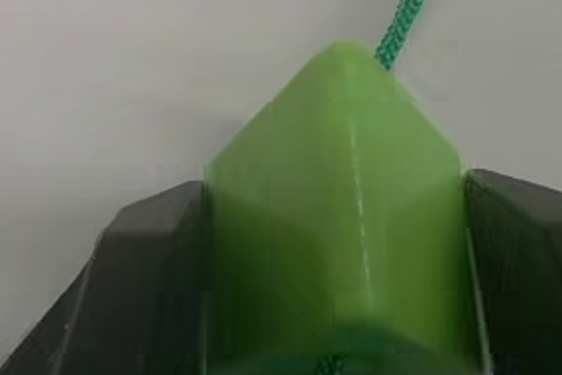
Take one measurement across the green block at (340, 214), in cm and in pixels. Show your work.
True span ≈ 3.4 cm
Endpoints: (338, 44), (342, 354)
Span in the image = √((342 - 338)² + (354 - 44)²) = 310 px
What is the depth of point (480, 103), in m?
0.110
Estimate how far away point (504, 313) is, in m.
0.081
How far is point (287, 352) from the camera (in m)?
0.080
